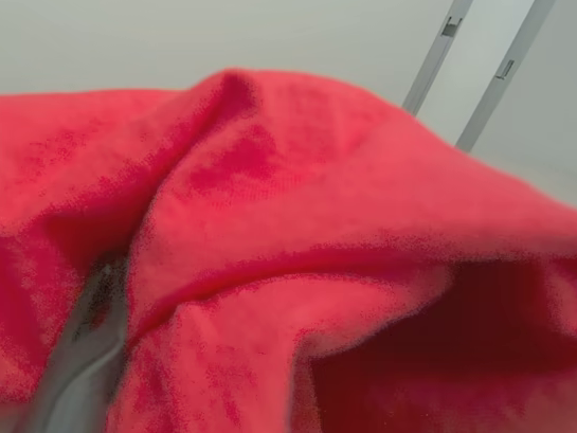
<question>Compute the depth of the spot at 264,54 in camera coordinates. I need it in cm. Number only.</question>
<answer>83.4</answer>
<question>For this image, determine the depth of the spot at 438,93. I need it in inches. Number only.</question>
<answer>43.8</answer>
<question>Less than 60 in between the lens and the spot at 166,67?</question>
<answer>Yes</answer>
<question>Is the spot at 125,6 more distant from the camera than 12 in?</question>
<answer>Yes</answer>
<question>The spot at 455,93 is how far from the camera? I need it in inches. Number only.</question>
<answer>43.1</answer>
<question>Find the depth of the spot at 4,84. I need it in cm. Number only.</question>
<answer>53.8</answer>
